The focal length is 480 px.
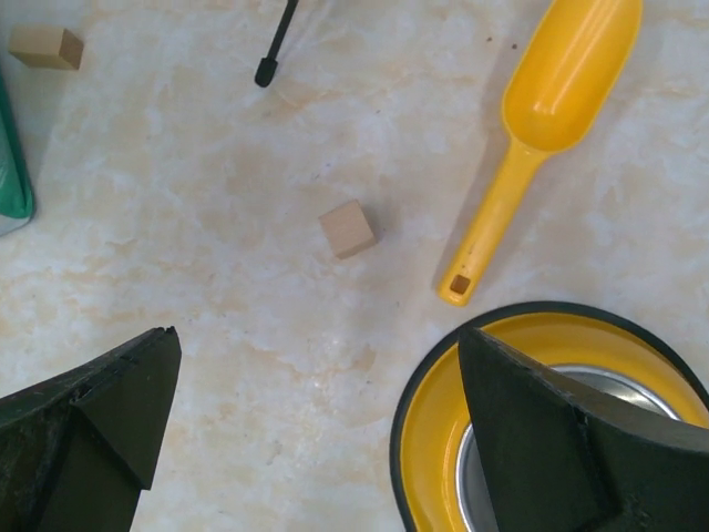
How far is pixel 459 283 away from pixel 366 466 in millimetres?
146

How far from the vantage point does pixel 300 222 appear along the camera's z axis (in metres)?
0.36

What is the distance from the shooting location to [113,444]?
10.0 centimetres

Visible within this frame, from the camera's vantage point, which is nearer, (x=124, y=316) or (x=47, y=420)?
(x=47, y=420)

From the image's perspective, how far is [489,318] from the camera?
0.34 m

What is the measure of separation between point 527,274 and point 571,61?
140 millimetres

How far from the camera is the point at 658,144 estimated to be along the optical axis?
342 mm

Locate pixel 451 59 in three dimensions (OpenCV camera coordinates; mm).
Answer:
(72, -155, 364)

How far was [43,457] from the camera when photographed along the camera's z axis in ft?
0.25

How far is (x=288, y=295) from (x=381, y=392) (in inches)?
3.90

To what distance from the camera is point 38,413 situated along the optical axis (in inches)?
2.96

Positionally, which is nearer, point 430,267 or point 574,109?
point 574,109

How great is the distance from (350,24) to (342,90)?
5.4cm

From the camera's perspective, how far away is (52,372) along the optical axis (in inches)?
14.81

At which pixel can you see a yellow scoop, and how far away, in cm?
(544, 100), 31.1 cm

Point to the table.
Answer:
(316, 366)

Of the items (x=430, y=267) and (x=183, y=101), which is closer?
(x=430, y=267)

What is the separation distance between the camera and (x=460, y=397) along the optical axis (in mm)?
305

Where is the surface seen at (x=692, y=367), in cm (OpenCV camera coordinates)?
(22.4, 6.7, 32.7)
